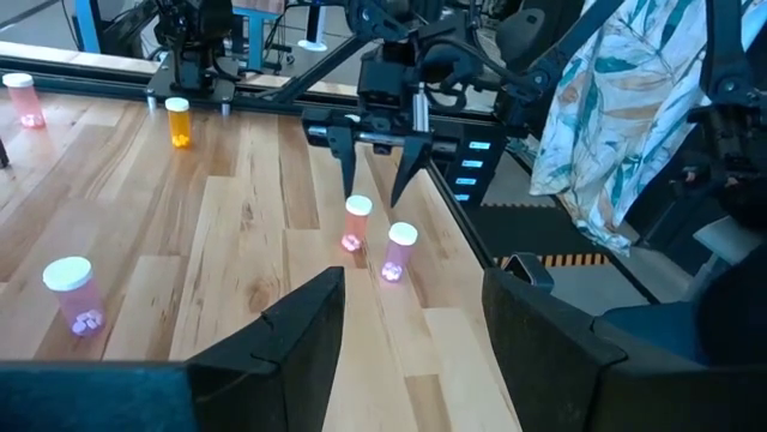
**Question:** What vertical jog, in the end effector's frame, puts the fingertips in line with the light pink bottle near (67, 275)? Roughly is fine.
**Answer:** For the arm to point straight at the light pink bottle near (67, 275), its up/down shift in the gripper's frame is 0.07 meters down.

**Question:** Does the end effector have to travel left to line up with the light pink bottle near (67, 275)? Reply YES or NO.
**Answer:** YES

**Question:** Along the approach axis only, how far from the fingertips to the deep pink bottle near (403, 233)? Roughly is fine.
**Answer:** The deep pink bottle near (403, 233) is 0.26 meters ahead.

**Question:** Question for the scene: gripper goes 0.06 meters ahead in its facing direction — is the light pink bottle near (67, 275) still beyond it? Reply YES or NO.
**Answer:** YES

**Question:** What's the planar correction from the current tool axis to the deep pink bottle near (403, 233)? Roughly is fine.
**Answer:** The alignment correction needed for the deep pink bottle near (403, 233) in the tool frame is 0.01 meters right and 0.09 meters down.

